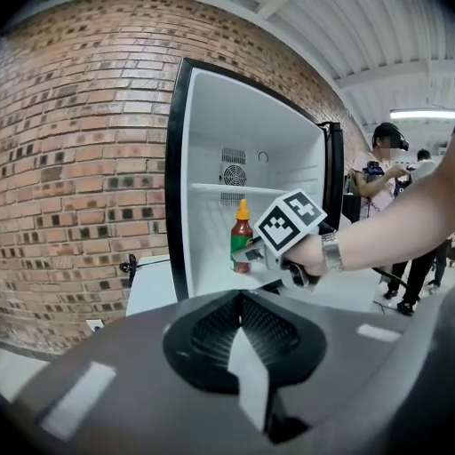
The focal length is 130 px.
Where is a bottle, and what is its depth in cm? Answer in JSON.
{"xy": [242, 233], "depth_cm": 30.4}
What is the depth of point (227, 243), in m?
0.463
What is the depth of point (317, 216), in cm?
18.7
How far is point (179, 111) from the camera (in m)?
0.147
